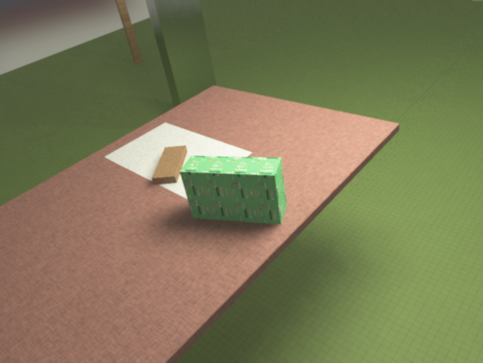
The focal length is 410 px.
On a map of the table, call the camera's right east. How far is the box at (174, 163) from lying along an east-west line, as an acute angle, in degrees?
86
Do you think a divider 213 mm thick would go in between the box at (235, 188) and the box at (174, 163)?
No.
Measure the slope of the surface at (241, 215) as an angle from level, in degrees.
90
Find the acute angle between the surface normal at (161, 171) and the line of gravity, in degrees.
0
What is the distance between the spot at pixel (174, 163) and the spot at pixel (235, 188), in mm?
352
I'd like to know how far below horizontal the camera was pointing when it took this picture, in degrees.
35
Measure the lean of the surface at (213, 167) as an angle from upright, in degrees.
90
